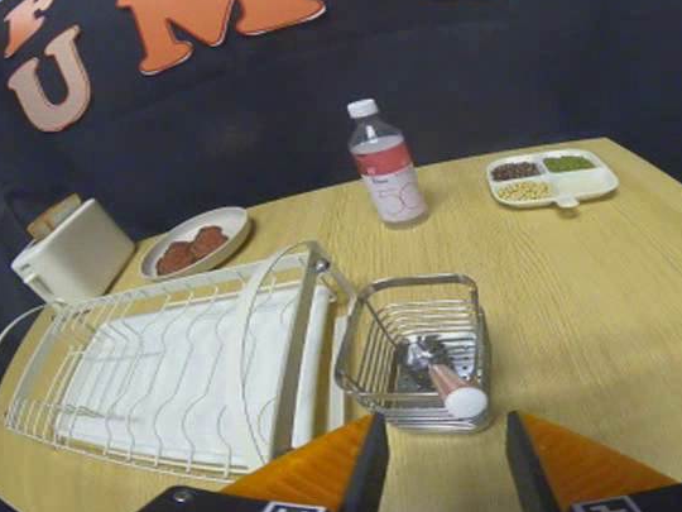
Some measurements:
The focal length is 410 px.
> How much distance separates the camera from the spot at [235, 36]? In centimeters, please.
56 centimeters
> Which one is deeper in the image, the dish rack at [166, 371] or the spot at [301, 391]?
The dish rack at [166, 371]
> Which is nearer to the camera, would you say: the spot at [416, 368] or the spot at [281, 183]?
The spot at [416, 368]
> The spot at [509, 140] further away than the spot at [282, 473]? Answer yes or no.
Yes
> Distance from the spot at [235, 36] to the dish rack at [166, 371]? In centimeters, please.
56 centimeters
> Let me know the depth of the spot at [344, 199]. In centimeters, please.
63 centimeters
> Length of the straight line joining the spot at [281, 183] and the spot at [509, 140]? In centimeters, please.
40 centimeters
